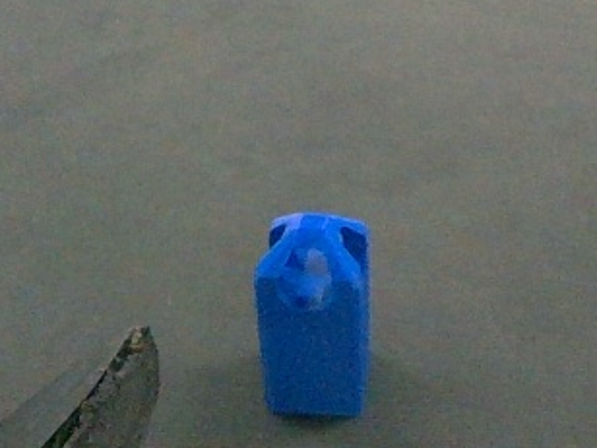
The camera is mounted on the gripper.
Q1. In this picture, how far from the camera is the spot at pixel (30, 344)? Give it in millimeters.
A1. The camera is 432 mm from the spot at pixel (30, 344).

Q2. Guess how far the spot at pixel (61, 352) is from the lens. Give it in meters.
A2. 0.425 m or so.

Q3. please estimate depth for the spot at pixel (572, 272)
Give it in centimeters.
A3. Around 45.6 cm.

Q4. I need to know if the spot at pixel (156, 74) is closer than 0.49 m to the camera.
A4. nope

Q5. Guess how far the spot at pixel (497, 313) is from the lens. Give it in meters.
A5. Its depth is about 0.428 m.

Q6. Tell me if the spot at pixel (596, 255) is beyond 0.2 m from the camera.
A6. yep

